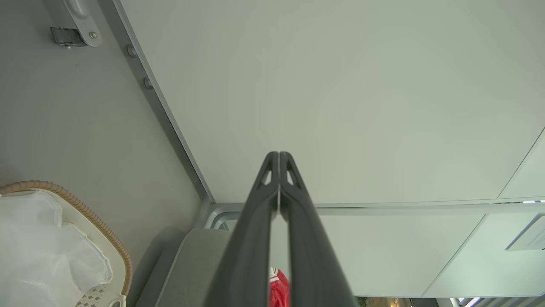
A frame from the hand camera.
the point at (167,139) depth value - 75.3 cm.
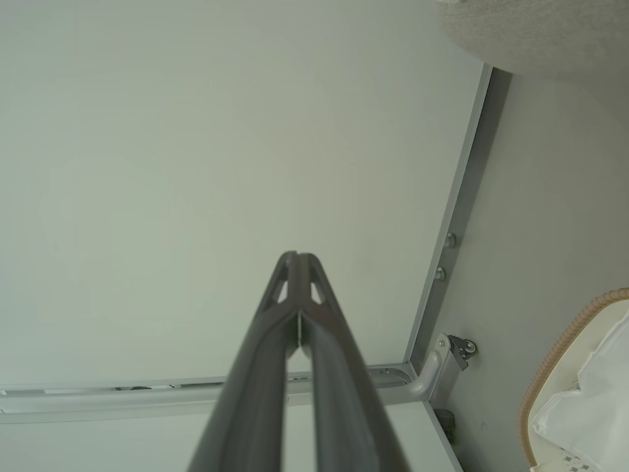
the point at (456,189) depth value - 72.2 cm.
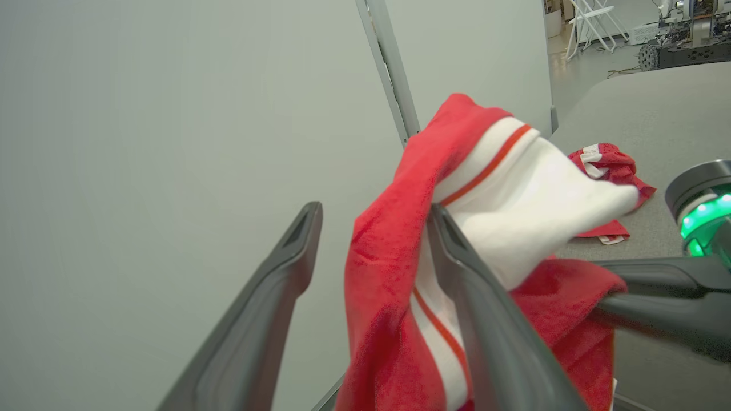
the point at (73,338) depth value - 35.6 cm.
